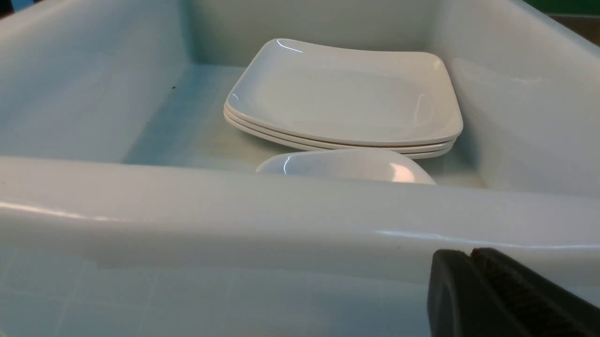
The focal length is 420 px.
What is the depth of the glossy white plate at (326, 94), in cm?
43.5
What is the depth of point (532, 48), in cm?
33.4
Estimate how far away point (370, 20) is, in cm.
55.4
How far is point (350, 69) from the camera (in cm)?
52.2
